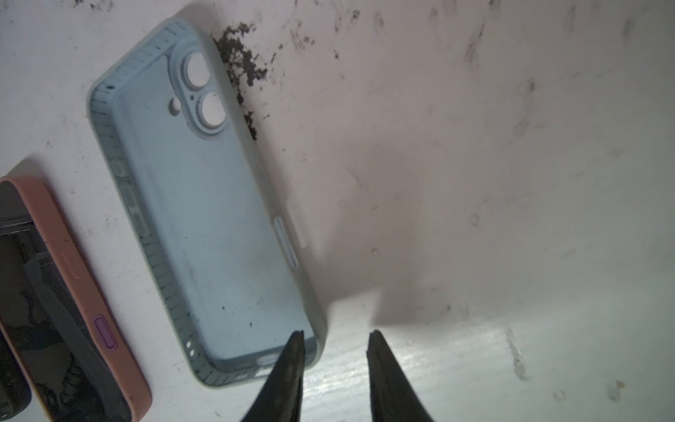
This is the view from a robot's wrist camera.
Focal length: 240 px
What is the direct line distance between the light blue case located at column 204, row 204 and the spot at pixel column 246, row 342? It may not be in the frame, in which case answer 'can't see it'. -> 6.8 cm
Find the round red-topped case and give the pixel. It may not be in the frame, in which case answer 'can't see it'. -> can't see it
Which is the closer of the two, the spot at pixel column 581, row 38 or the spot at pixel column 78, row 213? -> The spot at pixel column 581, row 38
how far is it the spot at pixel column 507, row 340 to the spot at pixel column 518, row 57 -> 9.9 cm
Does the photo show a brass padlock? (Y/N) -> N
